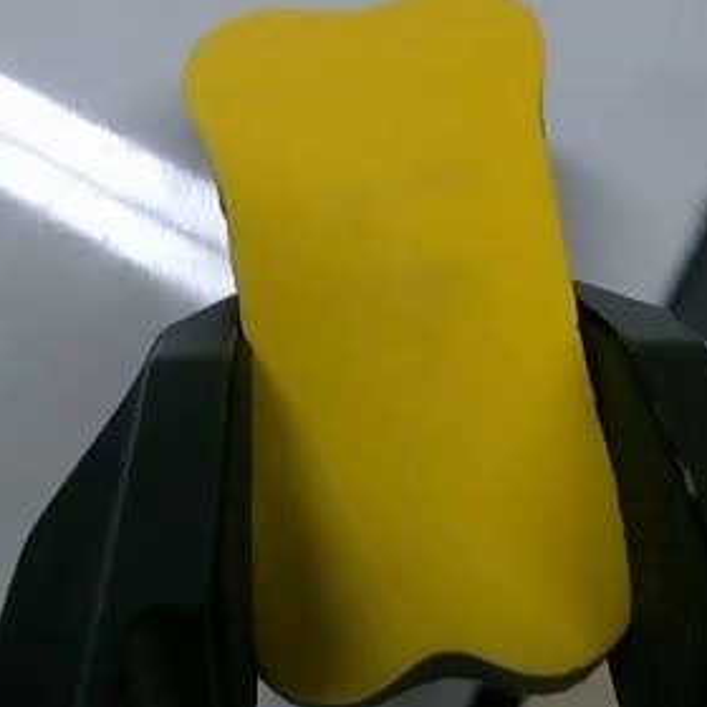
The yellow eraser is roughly 29 millimeters across.
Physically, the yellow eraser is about 65 millimeters in length.
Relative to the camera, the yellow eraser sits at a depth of 84 millimeters.
